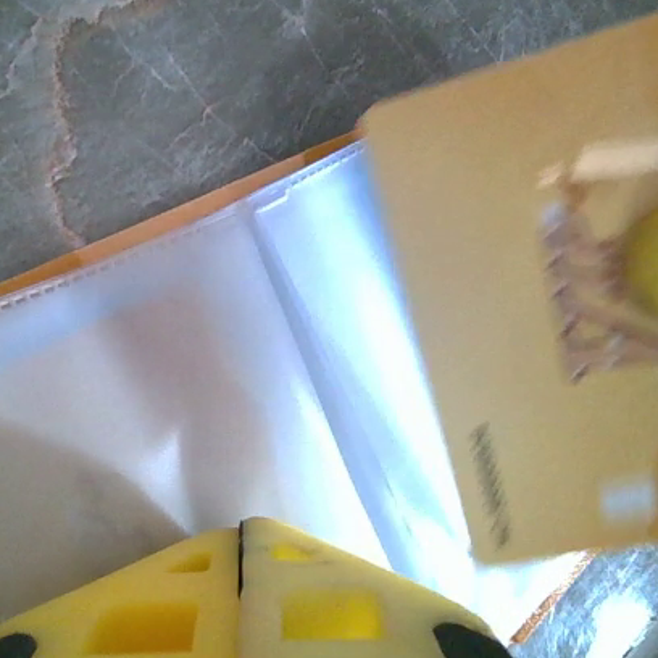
How far should I advance the hand so its fingertips are level with the wallet at 141,400? Round it.
Roughly 1 cm.
In this wrist-cam shot, is the wallet at 141,400 on the left or the right side of the fingers?
Hmm, left.
Vertical offset of the wallet at 141,400 w.r.t. gripper axis, gripper frame. Round it.
Moving 2 cm up aligns it.
